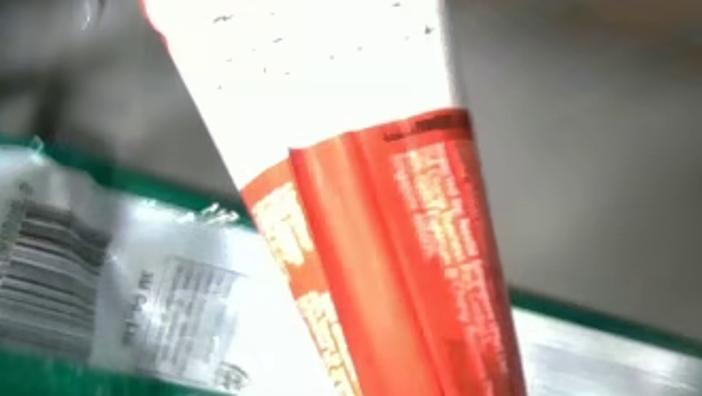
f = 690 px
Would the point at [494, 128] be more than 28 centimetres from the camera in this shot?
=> no
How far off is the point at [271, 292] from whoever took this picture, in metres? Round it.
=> ~0.21 metres
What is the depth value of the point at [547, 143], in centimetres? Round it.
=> ~21 centimetres
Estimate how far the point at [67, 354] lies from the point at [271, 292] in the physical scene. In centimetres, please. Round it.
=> ~5 centimetres
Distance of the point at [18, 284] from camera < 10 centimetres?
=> no
